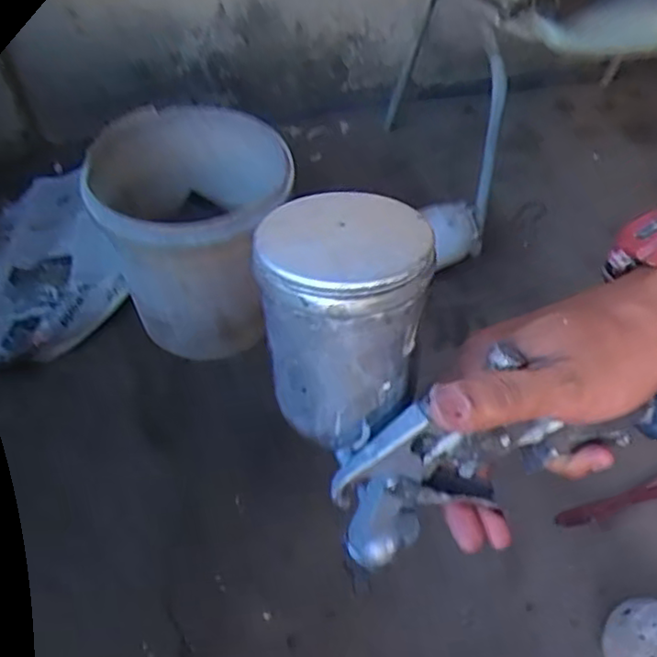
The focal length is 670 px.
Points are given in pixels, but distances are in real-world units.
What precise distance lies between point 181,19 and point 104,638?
1.071m

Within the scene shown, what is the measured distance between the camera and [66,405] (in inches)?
38.98

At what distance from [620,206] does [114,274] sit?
3.309ft

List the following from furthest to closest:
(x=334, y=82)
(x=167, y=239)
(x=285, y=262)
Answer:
(x=334, y=82)
(x=167, y=239)
(x=285, y=262)

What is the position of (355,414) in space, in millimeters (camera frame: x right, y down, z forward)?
(13, 40, 313)

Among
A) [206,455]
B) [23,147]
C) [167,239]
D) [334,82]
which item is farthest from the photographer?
[334,82]

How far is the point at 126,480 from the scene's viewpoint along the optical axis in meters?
0.983

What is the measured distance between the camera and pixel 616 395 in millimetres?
293

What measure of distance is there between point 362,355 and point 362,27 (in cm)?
121.5

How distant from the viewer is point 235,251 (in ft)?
2.788

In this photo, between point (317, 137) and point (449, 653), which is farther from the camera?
point (317, 137)

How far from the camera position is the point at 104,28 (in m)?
1.088

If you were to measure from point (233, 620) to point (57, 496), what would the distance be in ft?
1.027

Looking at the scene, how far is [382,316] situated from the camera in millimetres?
278

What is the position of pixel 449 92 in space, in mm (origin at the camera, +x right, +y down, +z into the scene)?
(263, -514, 1461)

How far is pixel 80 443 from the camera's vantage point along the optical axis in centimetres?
98.1

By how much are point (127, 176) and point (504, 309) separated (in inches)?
26.50

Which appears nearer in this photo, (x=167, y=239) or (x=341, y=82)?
(x=167, y=239)

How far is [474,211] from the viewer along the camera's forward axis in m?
1.143

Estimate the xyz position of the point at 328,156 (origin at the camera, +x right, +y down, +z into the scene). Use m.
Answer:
(0.001, -0.347, 1.353)

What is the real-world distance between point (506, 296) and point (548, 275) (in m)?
0.103

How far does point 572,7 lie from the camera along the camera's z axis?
94.5 cm
